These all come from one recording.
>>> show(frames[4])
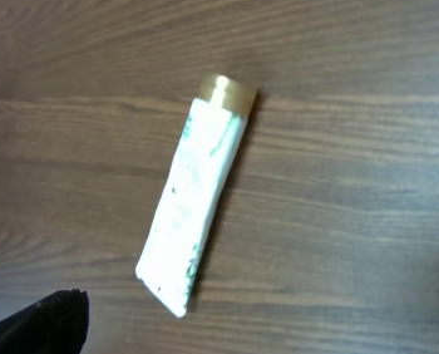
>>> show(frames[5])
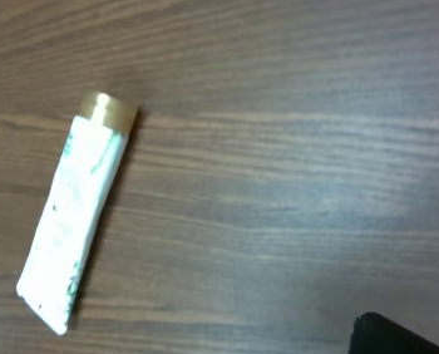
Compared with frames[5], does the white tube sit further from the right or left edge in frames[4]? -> left
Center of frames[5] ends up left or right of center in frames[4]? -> right
